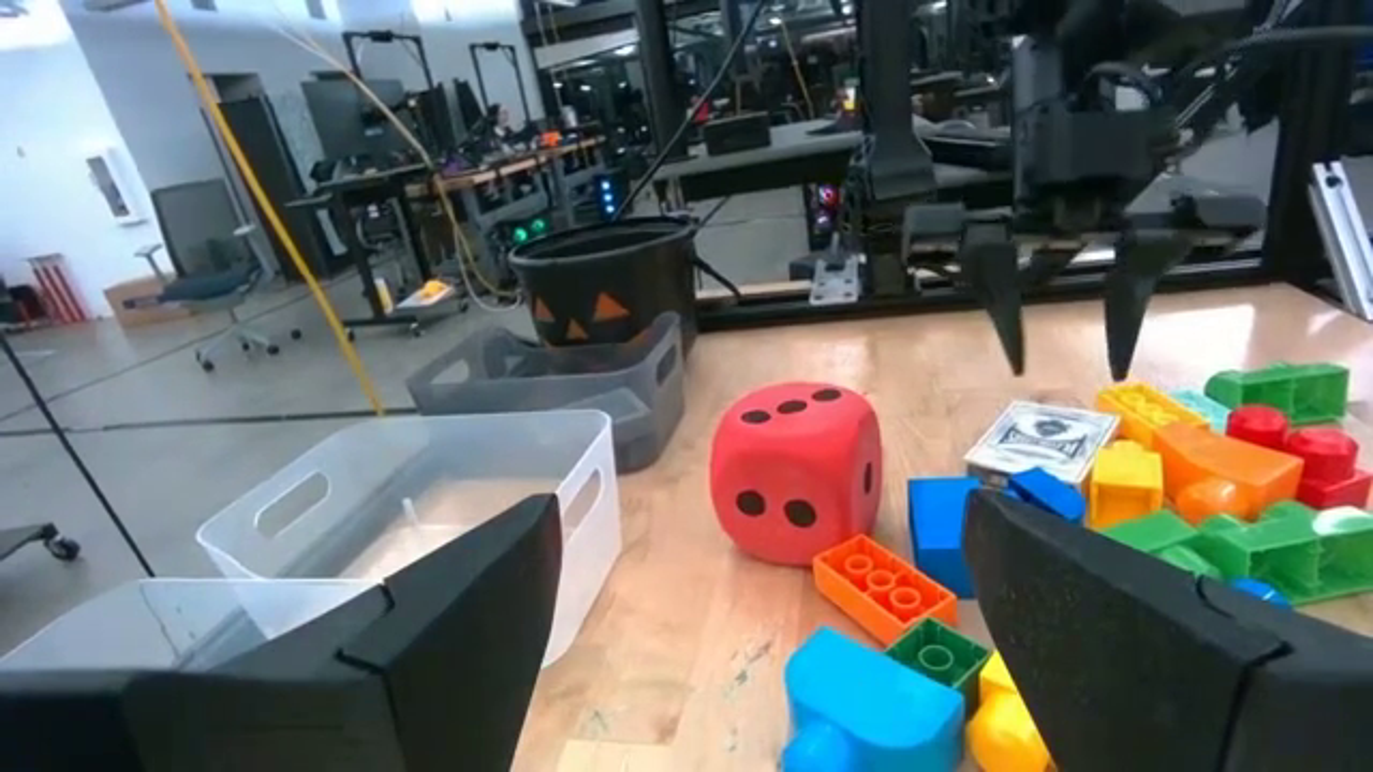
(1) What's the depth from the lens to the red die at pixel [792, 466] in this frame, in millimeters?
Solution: About 351 mm
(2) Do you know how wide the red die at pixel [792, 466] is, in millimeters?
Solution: About 94 mm
